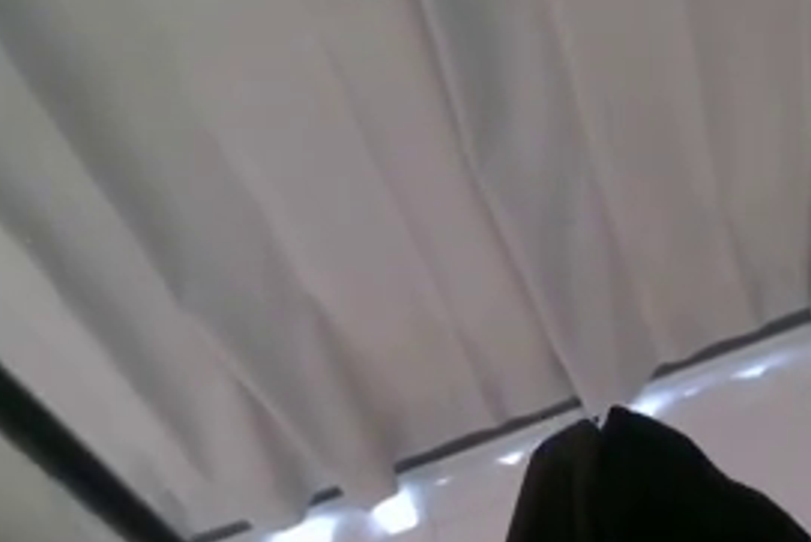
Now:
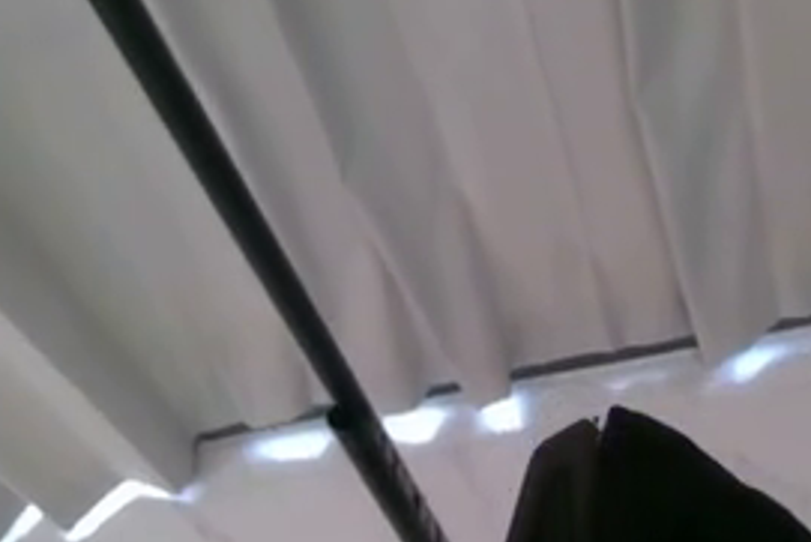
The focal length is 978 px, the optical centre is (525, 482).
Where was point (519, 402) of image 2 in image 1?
[409, 496]
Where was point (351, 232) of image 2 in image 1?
[200, 354]
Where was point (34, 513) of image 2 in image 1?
out of view
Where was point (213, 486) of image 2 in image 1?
out of view
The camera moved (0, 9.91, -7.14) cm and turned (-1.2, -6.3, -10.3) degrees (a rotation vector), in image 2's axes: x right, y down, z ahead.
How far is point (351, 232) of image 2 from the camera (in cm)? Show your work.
Same point in image 1: (200, 354)
Lens distortion: small
With the camera's turn undone = (200, 354) rotated by (1.2, 6.3, 10.3) degrees = (343, 292)
Shift in y = 292 - 232 = 60 px
Pixels from centre = 292 - 482 = -190 px
Depth = (focal length × move down - pixels from centre × move ahead) / shift = (978 × 9.91 - (-190) × (-7.14)) / 60 = (9691.98 - 1356.6) / 60 = 8335.38 / 60 = 138.9 cm
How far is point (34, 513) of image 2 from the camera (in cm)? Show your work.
Same point in image 1: out of view, so can't triangulate
Estimated depth ≈ 169.0 cm
